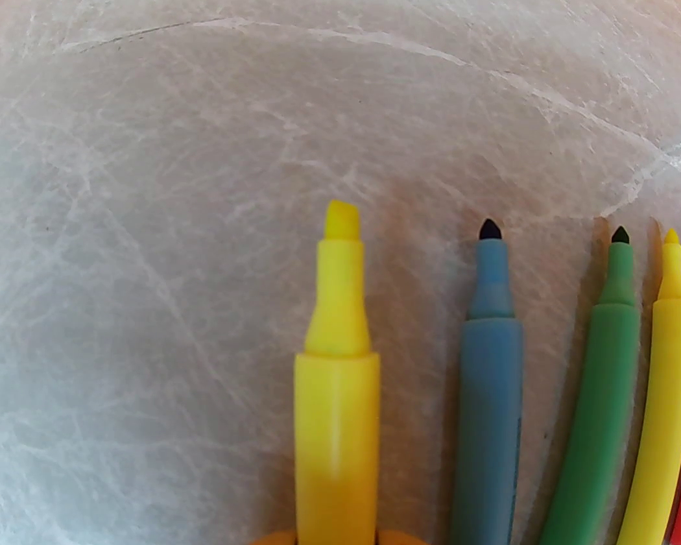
**Quick one: depth of pixel 23,450 in m?**
0.085

**What is the Euclidean distance between pixel 86,521 and the stiff yellow pen located at 336,377 in m?**
0.079

**Tell me if the stiff yellow pen located at 336,377 is beyond 0.04 m from the camera. Yes or no?**
yes

**What's the distance from my viewpoint to pixel 665,213 in m?**
0.120

**Work out how far pixel 86,521 is from the camera's viewpoint. Answer in m.**
0.083

**In this picture, how far from the camera is pixel 399,165 in m?**
0.113

